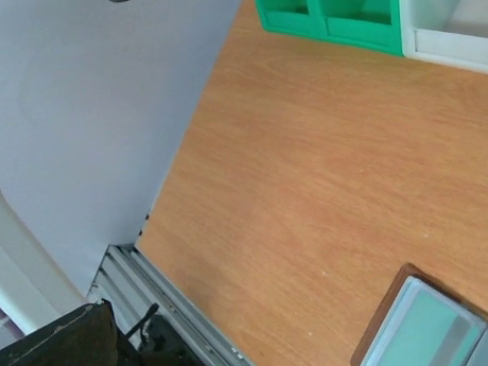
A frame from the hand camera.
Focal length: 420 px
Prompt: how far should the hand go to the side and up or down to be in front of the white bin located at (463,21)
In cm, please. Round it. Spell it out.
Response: Fifteen centimetres to the right, three centimetres up

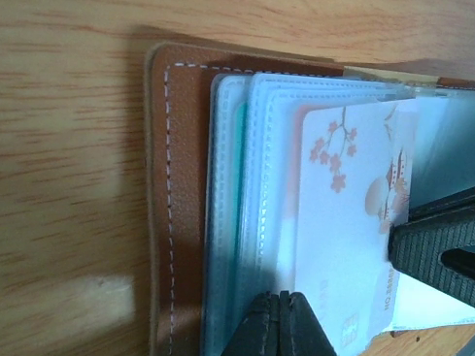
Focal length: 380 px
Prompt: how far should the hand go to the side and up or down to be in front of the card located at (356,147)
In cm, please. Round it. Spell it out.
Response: Two centimetres to the right, three centimetres up

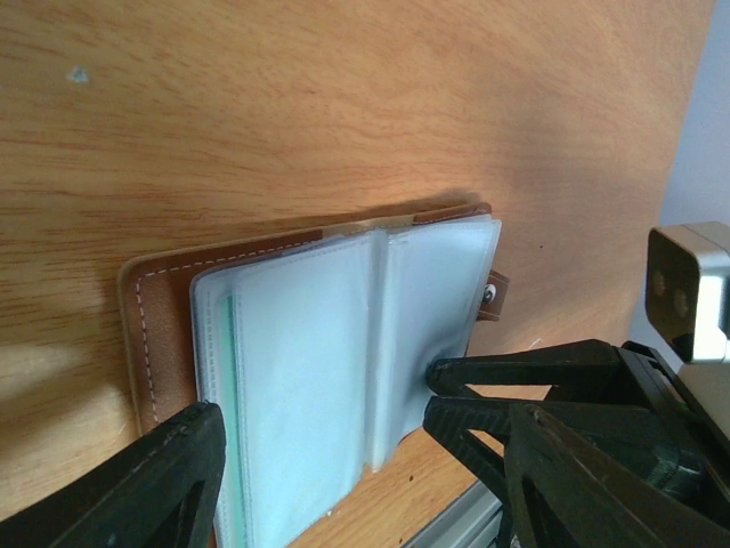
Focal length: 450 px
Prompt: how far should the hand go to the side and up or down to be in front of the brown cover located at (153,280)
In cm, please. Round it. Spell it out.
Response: Five centimetres to the left, three centimetres up

